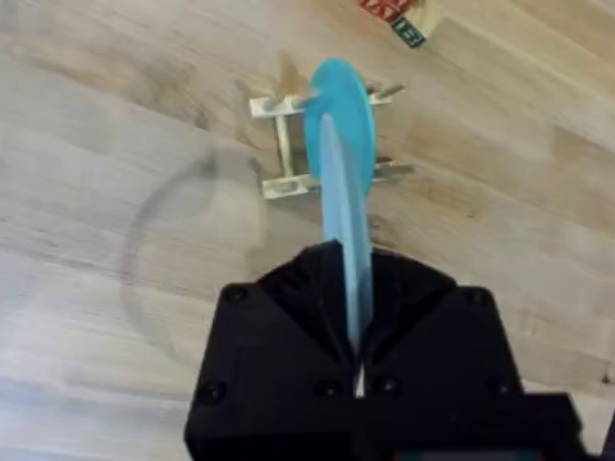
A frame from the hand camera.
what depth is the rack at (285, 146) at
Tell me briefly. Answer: It's about 401 millimeters away.
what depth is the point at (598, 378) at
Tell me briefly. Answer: It's about 527 millimeters away.
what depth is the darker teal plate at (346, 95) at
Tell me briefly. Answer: It's about 326 millimeters away.
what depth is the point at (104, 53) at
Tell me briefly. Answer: It's about 371 millimeters away.
